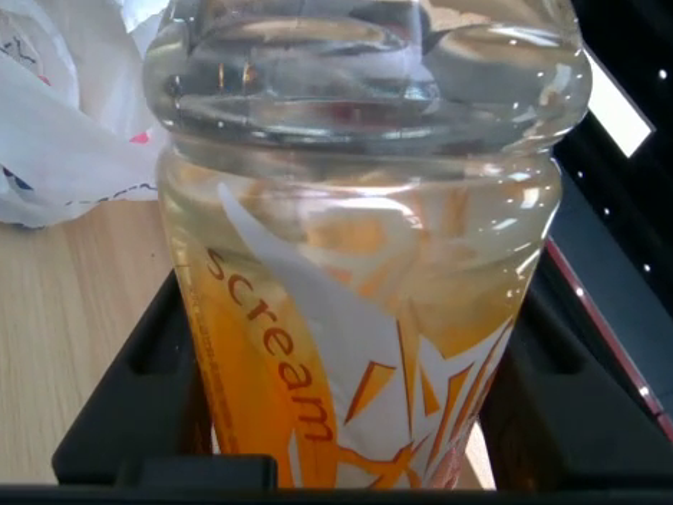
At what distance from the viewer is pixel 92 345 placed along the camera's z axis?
231 mm

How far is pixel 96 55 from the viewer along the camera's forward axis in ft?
0.97

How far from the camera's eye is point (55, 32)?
0.30m

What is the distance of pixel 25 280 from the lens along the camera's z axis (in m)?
0.21

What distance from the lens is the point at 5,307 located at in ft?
0.62

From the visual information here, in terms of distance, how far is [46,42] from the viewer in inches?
11.66

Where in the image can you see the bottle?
(366,267)

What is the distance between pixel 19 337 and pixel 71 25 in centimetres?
22.7

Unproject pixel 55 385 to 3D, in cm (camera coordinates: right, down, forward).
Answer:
(-12.3, 5.8, 19.5)

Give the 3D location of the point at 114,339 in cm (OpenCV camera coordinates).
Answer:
(-12.3, 4.8, 25.0)

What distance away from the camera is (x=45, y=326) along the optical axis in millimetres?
206

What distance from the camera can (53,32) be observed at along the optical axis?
301mm
